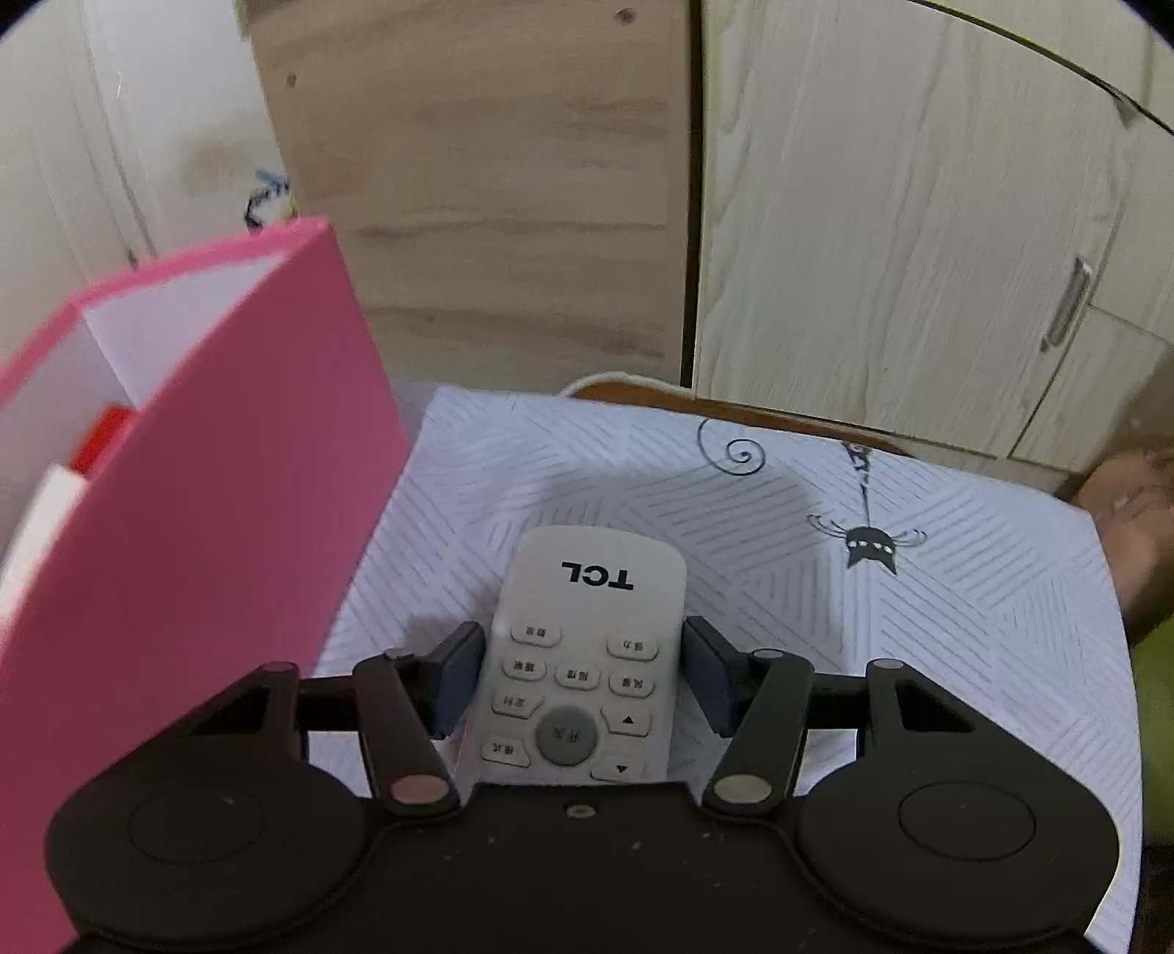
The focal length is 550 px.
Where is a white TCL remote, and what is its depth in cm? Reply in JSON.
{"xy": [577, 690], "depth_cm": 12.3}
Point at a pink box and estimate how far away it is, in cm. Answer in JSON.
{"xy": [210, 548], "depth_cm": 12.0}
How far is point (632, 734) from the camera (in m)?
0.12
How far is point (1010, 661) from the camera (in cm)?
14.7
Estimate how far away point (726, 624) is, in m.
0.17
